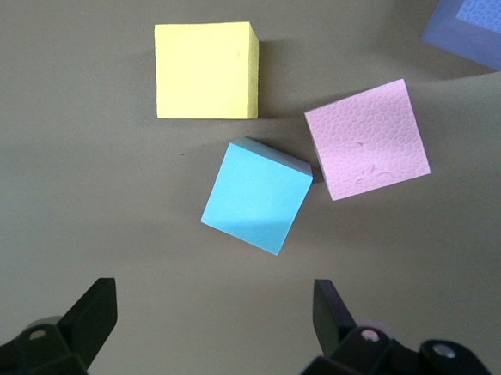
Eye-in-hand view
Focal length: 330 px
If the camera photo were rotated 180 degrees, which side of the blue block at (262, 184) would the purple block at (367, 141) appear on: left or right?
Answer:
Left.
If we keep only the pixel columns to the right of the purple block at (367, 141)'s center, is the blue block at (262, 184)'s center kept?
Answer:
No.
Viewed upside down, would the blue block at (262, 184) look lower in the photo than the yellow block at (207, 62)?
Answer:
No.
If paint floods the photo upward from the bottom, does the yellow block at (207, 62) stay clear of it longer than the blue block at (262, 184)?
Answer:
Yes.
